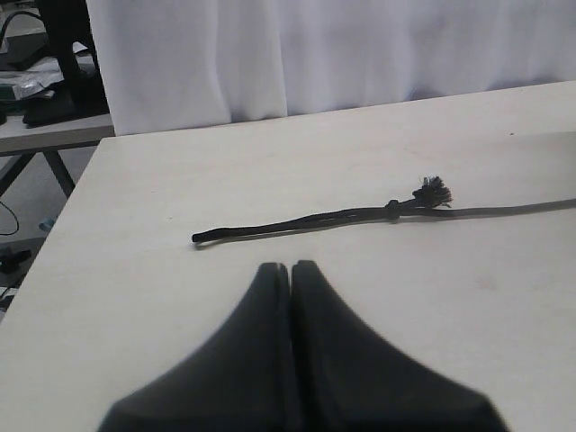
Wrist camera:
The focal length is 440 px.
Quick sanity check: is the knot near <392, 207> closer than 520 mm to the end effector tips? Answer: yes
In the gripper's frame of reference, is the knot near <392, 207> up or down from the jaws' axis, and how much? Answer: 98 mm down
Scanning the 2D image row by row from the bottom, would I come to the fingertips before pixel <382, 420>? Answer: no
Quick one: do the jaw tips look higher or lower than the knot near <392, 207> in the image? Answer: lower
